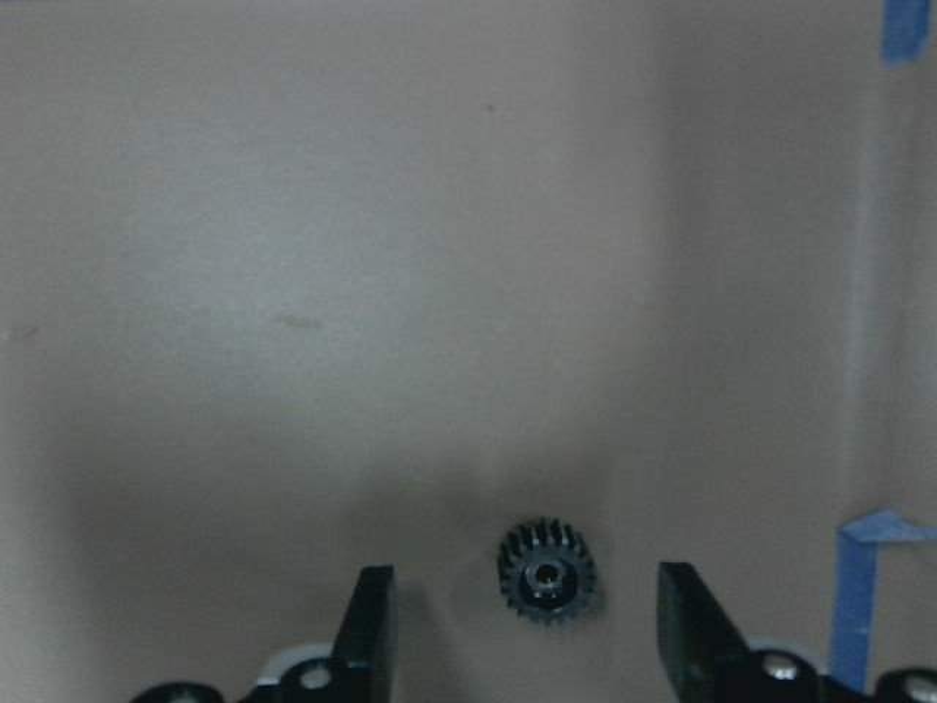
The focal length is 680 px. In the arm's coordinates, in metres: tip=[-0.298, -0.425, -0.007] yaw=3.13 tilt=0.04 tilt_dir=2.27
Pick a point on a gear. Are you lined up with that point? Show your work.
Gear: pixel (545, 560)
Going straight down, the gripper lands at: (525, 597)
Offset right in the image ≈ 0.005 m
Offset up in the image ≈ 0.011 m
Image right, in the arm's axes = (cos(yaw), sin(yaw)) = (cos(3.13), sin(3.13)) = (-1.000, 0.012)
Image up, in the arm's axes = (-sin(yaw), cos(yaw)) = (-0.012, -1.000)
Move = offset right × image right + offset up × image up = 0.005 × (-1.000, 0.012) + 0.011 × (-0.012, -1.000) = (-0.005, -0.011) m
Target = tip + move = (-0.298, -0.425) + (-0.005, -0.011) = (-0.303, -0.436) m
Length of the move = √((-0.005)² + (-0.011)²) = 0.012 m
Lined up (within 0.02 m)? 0.012 < 0.02, so yes
